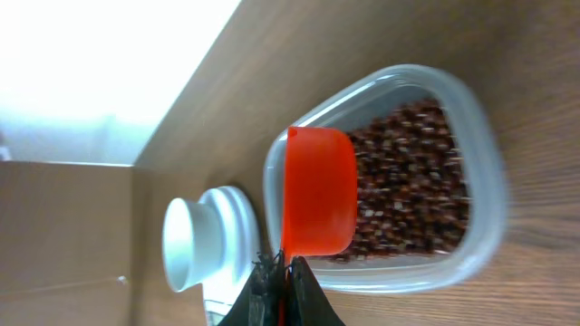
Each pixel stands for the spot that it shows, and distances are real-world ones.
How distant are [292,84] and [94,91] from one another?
21.94 inches

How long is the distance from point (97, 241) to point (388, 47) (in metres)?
1.138

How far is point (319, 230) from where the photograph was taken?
0.323 ft

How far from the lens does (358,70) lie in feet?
0.907

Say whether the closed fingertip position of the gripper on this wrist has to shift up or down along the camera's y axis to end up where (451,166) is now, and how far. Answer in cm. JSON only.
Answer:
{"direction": "up", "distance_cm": 3.3}

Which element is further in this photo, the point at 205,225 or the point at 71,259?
the point at 71,259

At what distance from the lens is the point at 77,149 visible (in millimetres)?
959

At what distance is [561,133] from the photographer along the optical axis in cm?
15.8

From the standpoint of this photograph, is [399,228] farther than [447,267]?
Yes

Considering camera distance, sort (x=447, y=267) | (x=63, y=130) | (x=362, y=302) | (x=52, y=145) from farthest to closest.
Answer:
1. (x=52, y=145)
2. (x=63, y=130)
3. (x=362, y=302)
4. (x=447, y=267)

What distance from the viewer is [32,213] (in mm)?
949

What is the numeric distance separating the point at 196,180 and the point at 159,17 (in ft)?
0.986

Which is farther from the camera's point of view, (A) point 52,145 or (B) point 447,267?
(A) point 52,145

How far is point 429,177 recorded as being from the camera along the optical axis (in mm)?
171

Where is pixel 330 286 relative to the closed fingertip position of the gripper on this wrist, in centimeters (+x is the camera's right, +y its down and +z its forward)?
(2.8, 4.5, 9.5)

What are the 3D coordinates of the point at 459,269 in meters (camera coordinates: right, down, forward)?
(0.076, 0.047, 0.129)

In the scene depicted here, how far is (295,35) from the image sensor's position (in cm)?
36.0

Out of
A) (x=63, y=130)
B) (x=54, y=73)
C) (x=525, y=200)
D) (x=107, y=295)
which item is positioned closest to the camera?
(x=525, y=200)

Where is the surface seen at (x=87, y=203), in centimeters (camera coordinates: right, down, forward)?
(-71.4, 14.5, 104.2)

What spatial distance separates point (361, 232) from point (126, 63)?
0.608 meters

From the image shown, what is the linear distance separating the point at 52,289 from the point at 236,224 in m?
0.925

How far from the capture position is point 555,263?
6.15 inches

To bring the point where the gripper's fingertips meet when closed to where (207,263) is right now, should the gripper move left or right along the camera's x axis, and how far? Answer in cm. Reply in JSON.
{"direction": "left", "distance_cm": 9.8}

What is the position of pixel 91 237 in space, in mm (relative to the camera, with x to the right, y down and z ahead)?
(-682, 261, 1013)

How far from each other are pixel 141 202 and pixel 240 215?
723mm

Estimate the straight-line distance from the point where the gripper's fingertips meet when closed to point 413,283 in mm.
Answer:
83

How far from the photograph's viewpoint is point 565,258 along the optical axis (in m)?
0.154
